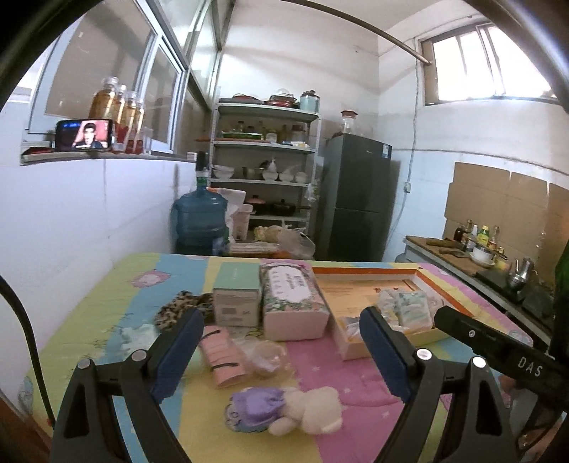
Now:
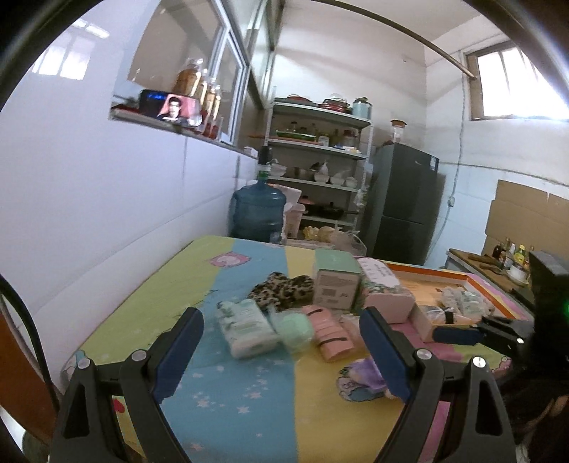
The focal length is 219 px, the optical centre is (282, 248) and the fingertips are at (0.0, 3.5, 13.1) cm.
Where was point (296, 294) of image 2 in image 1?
[197, 315]
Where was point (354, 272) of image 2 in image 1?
[252, 289]
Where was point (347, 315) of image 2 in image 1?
[238, 338]
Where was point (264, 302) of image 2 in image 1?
[163, 325]
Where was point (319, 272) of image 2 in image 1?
[214, 291]
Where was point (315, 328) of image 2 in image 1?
[208, 352]
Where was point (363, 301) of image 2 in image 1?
[263, 320]
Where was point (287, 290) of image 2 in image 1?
[188, 311]
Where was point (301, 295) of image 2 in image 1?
[202, 315]
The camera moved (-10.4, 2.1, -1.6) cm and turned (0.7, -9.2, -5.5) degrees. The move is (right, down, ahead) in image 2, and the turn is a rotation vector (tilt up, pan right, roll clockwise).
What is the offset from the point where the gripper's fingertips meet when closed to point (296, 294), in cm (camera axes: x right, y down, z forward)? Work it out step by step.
Match in image 1: (197, 315)
Lens distortion: too large to triangulate
Depth by eye ≈ 31.2 cm
Right of the camera = (x − centre x) × depth ÷ focal length = (296 − 282) × 31.2 ÷ 219 = 2.0 cm
Down from the camera = (y − centre y) × depth ÷ focal length = (294 − 248) × 31.2 ÷ 219 = 6.6 cm
Offset = (right, down, depth) − fingertips = (2.0, 6.6, 31.2) − (0.0, 3.5, 13.1) = (2.0, 3.1, 18.1) cm
Between the fingers? no
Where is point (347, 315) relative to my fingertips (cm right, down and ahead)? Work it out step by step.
Match in image 1: (238, 338)
Lens distortion: too large to triangulate
Depth by eye ≈ 25.7 cm
Right of the camera ≈ 8.2 cm
Down from the camera ≈ 8.4 cm
Offset = (right, down, depth) − fingertips = (8.2, 8.4, 25.7) − (0.0, 3.5, 13.1) = (8.2, 4.9, 12.6) cm
Between the fingers? no
